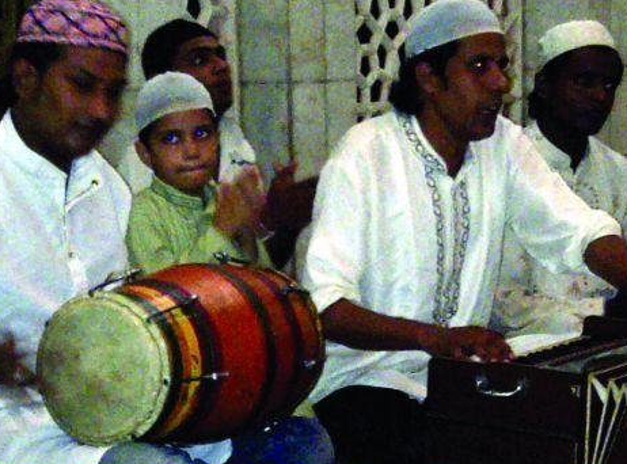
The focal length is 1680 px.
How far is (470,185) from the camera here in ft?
15.2

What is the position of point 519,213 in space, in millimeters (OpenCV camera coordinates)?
(580, -52, 4755)

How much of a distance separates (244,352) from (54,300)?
0.48m

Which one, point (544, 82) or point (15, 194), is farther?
point (544, 82)

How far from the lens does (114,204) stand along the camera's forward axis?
4.11 meters

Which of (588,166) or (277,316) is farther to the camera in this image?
(588,166)

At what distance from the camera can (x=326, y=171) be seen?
4.49 meters

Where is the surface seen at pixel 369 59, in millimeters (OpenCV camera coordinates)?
(274, -842, 8211)

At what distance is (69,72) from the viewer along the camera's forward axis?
3757 millimetres

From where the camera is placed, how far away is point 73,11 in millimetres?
3778

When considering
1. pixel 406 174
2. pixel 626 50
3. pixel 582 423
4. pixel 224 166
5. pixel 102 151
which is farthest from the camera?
pixel 626 50

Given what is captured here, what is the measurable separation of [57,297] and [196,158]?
3.25 feet

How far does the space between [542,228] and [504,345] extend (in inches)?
30.8

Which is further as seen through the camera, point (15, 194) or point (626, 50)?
point (626, 50)

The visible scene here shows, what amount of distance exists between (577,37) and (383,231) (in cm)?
137

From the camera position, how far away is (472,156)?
15.3 feet

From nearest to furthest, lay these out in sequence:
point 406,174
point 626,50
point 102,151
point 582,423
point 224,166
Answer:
1. point 582,423
2. point 406,174
3. point 224,166
4. point 102,151
5. point 626,50

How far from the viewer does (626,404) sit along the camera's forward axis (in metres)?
3.85

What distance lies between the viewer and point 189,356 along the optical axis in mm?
3636

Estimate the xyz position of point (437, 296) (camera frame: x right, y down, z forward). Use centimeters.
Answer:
(34, 18, 458)

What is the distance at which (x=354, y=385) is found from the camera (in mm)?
4570

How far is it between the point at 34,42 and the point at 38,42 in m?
0.01

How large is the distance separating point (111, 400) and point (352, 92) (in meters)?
4.32
